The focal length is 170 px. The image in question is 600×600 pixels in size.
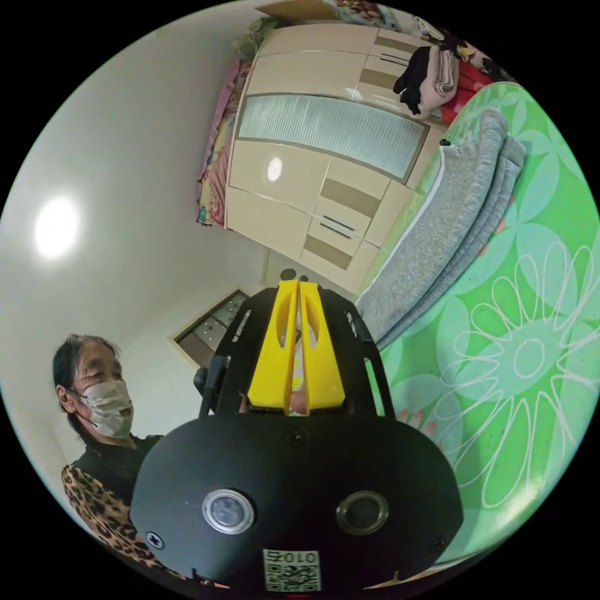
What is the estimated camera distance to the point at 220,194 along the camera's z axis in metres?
1.496

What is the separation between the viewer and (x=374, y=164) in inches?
31.54

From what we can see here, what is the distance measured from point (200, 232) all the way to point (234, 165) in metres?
1.254

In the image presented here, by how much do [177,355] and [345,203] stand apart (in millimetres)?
2578

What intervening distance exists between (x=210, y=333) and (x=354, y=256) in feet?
7.656

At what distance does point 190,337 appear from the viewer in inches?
91.24

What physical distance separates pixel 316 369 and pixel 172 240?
251.9cm

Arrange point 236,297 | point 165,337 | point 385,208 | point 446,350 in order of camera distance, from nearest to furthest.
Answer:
point 446,350
point 385,208
point 165,337
point 236,297

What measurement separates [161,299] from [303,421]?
9.752 feet

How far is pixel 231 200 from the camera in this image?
1.487 metres

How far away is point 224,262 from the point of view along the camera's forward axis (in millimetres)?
3079

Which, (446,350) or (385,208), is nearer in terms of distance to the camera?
(446,350)

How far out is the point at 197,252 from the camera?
233.0cm

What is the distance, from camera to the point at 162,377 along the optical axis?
1725 millimetres

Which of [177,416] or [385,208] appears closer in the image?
[385,208]

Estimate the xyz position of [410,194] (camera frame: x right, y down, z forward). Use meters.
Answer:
(0.657, -0.670, 0.797)

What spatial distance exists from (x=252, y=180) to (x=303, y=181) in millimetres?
504

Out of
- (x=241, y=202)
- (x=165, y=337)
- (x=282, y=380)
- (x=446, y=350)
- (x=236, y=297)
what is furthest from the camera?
(x=236, y=297)

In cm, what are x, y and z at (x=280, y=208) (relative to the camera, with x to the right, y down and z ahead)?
(-16.5, -80.1, 130.4)

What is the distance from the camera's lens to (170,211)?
150.6 centimetres

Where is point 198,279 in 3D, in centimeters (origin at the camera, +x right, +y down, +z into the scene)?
(-176.7, -46.1, 272.1)

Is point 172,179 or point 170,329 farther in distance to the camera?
point 170,329

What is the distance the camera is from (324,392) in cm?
6.3
